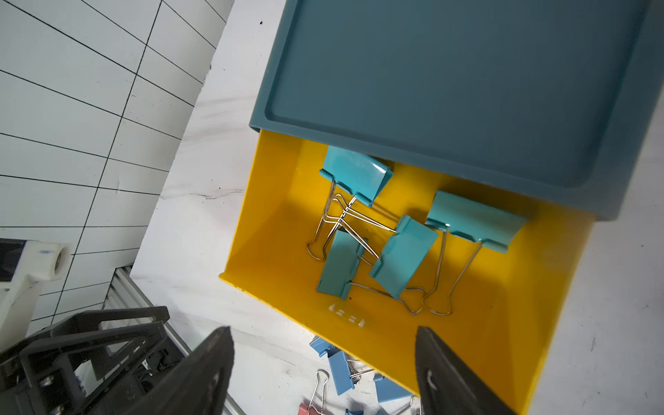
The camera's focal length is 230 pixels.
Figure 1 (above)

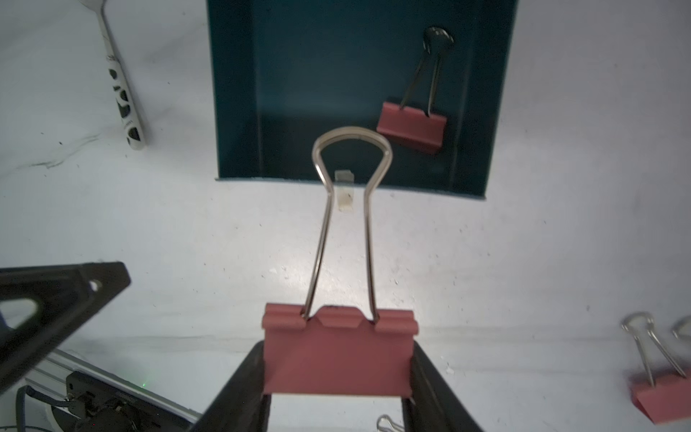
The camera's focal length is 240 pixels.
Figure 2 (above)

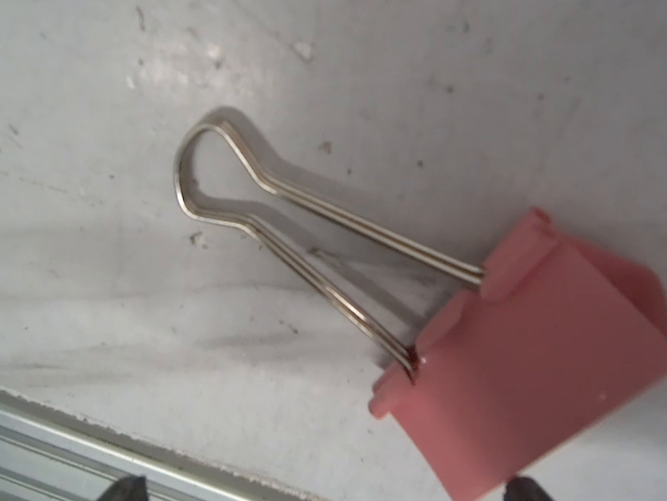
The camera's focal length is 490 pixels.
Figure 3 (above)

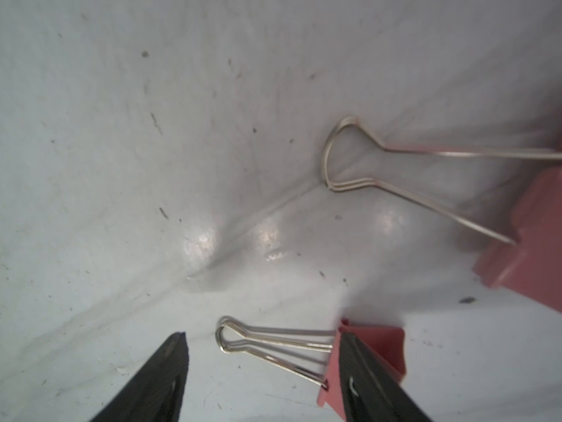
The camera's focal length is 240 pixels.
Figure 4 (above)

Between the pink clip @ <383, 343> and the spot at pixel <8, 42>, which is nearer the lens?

spot at pixel <8, 42>

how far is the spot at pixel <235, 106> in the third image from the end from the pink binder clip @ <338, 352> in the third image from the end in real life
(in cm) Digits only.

18.4

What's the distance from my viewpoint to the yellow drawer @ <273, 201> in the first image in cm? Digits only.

20.0

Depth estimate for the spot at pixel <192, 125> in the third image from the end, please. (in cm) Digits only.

24.2

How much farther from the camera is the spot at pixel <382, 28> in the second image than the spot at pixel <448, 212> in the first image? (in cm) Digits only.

3.6

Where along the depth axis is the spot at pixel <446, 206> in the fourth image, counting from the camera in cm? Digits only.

7.3

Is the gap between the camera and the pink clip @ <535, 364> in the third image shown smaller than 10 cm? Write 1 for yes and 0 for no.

1

